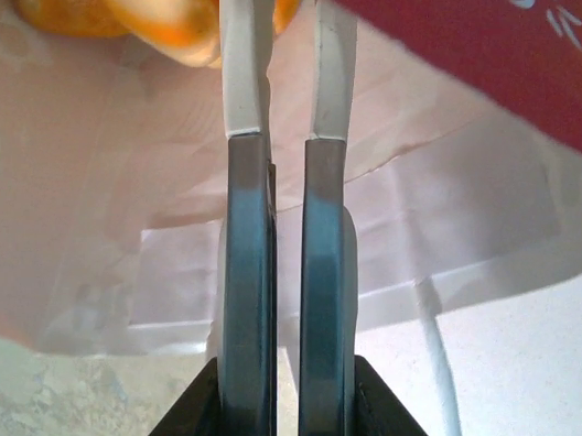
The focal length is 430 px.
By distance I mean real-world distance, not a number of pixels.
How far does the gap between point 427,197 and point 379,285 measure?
2.22 inches

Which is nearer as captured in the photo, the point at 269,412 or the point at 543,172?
the point at 269,412

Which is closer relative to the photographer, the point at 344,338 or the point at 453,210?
the point at 344,338

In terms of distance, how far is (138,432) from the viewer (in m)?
0.37

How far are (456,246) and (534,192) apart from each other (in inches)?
1.72

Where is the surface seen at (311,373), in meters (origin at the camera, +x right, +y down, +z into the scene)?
(0.003, 0.026, 0.071)

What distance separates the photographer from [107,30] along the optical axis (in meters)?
0.19

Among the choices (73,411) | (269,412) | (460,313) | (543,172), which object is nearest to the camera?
(269,412)

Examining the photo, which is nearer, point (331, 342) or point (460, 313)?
point (331, 342)

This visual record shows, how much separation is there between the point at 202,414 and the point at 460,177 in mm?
191

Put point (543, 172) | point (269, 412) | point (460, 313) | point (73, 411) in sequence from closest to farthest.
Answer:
1. point (269, 412)
2. point (543, 172)
3. point (460, 313)
4. point (73, 411)

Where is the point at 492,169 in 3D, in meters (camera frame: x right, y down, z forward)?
(0.099, -0.024, 0.215)

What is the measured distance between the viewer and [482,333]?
22.5 cm

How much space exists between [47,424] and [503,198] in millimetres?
471

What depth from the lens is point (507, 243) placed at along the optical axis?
21.4cm

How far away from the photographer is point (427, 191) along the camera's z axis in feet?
0.75

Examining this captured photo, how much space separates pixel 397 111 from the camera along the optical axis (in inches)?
8.99

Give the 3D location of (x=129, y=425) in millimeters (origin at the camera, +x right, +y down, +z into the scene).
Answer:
(-143, 183, 370)

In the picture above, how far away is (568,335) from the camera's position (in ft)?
0.68

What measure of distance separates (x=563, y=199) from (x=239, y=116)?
0.18 meters

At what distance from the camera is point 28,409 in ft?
1.45

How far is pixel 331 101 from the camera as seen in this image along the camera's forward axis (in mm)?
81

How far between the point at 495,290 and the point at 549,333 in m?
0.03
